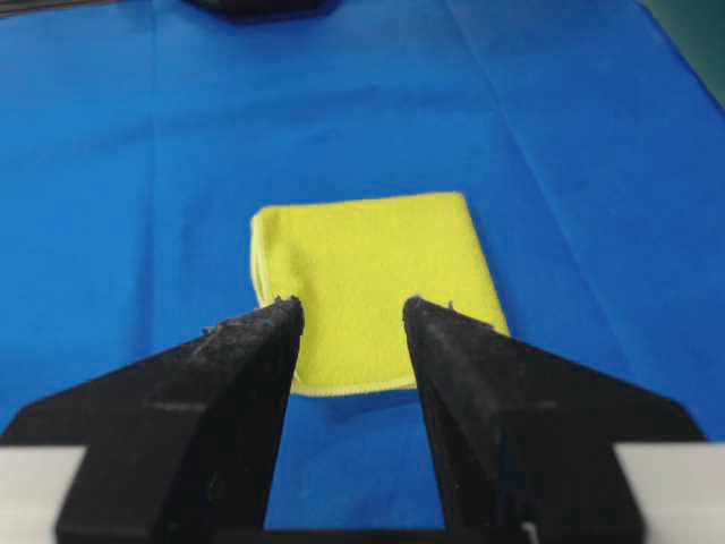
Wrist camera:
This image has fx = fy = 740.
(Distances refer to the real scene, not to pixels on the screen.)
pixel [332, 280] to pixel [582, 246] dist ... 0.172 m
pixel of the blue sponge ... not in frame
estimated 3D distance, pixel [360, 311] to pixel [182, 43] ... 0.394 m
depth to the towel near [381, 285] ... 0.456 m
